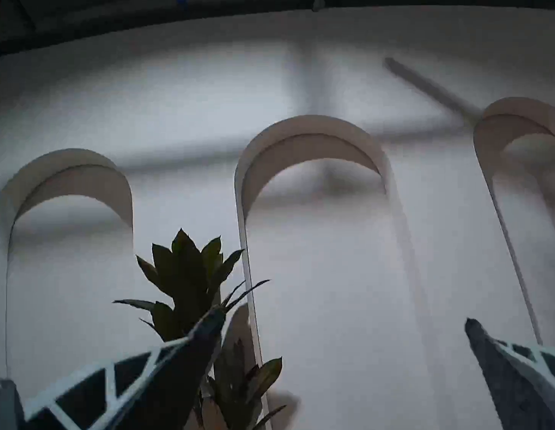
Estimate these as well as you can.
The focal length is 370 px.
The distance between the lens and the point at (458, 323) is 154 cm.
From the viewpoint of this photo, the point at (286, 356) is 174 cm away.
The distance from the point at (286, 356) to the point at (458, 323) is 83 cm.
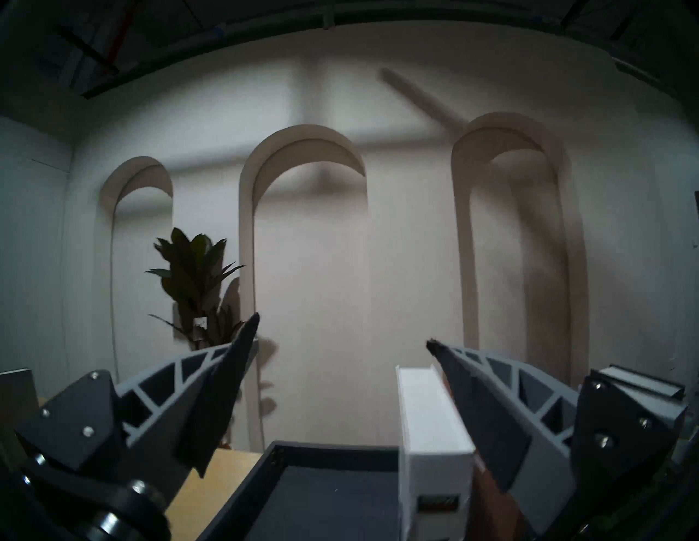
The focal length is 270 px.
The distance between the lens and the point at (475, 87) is 149 cm.
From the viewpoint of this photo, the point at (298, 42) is 163 cm away.
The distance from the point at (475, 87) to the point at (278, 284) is 179 cm.
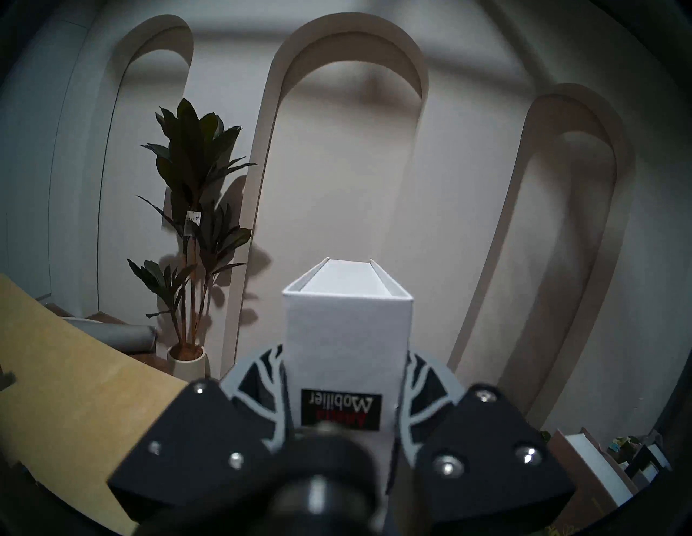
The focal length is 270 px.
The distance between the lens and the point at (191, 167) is 109 cm.
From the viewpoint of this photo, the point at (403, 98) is 134 cm away.
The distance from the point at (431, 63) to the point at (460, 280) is 107 cm.
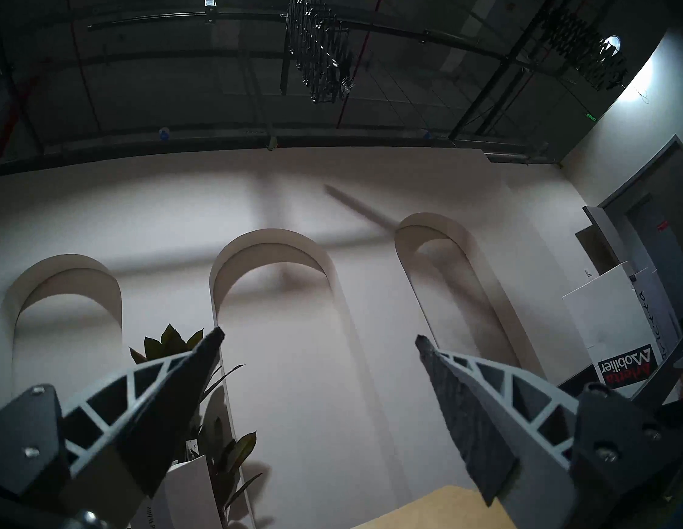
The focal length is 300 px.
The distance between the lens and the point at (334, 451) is 158 cm.
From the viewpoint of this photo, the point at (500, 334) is 227 cm away.
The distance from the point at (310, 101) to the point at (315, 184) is 243 cm.
